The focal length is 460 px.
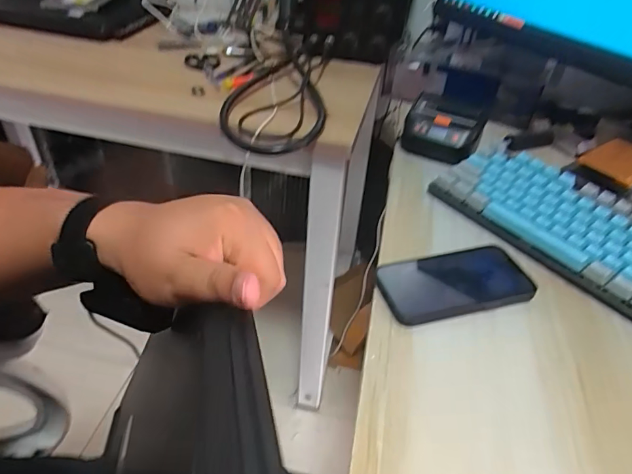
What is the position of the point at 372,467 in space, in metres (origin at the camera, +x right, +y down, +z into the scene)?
(0.039, 0.157, 0.314)

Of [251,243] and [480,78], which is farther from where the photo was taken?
[480,78]

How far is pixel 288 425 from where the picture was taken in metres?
1.08

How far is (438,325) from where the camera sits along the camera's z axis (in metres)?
0.41

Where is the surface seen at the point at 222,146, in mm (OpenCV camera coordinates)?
(-138, -133, 679)

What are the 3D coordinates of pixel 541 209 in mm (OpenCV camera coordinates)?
(247, -30, 503)

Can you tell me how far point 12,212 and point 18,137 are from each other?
112.9 cm

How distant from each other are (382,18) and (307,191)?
34.2cm

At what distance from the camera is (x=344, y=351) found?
3.781 ft

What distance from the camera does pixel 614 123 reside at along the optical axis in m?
0.71

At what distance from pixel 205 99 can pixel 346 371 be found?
748mm

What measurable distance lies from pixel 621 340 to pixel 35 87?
0.83m

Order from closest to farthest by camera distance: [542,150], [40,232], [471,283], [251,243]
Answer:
[251,243], [40,232], [471,283], [542,150]

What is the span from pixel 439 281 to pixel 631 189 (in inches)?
11.76

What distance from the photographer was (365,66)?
0.88 metres

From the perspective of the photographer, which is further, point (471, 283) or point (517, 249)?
point (517, 249)

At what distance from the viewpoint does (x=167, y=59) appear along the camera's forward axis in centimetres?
83.4

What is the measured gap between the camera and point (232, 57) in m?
0.86

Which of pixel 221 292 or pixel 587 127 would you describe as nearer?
pixel 221 292

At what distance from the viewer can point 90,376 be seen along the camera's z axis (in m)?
1.13

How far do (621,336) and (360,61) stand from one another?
65.7cm

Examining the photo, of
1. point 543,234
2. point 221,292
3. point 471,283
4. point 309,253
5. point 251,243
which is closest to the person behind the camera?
point 221,292

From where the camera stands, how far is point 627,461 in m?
0.34
